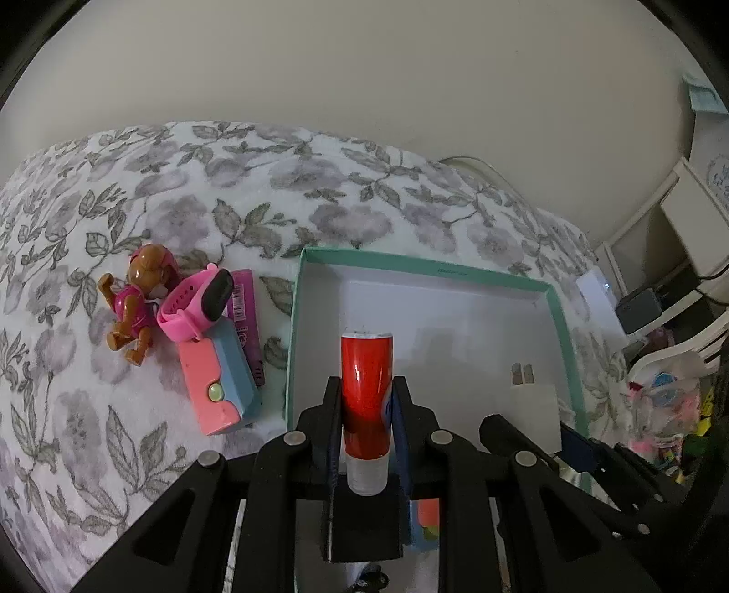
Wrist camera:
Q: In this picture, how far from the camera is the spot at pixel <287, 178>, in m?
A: 0.244 m
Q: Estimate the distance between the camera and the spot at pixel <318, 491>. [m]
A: 0.066 m
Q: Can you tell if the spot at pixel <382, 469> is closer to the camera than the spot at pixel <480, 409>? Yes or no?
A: yes
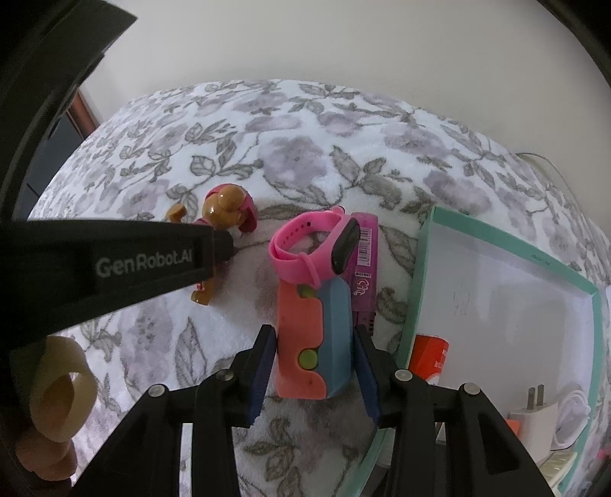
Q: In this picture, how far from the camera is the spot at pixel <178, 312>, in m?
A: 0.145 m
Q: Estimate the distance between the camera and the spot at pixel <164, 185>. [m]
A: 0.202 m
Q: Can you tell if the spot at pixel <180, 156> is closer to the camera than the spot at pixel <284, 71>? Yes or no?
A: yes
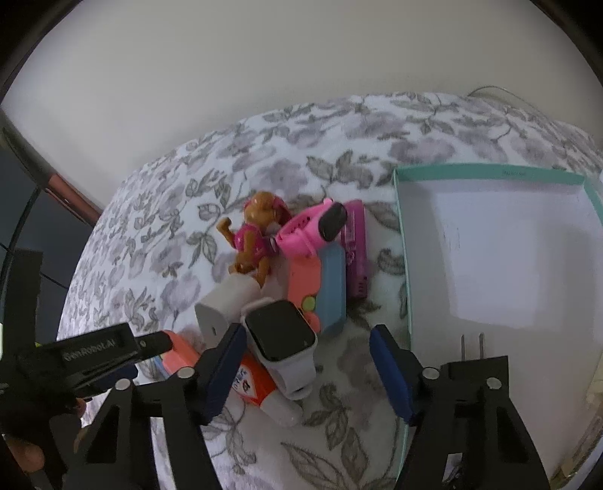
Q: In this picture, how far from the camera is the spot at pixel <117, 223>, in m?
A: 0.407 m
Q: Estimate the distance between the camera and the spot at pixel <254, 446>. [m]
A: 0.128 m
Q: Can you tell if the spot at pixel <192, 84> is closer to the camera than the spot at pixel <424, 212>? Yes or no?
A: no
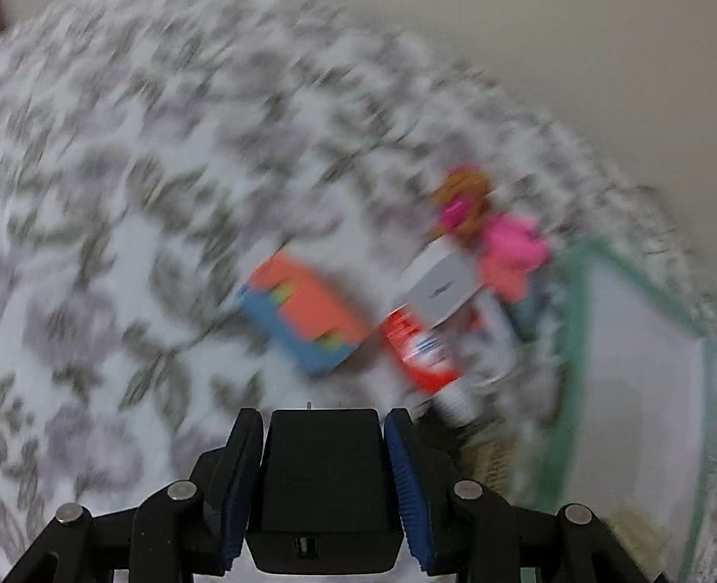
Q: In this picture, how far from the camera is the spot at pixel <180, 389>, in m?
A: 0.190 m
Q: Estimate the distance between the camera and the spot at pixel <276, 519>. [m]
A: 0.076 m
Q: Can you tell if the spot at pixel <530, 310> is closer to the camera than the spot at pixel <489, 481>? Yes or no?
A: no
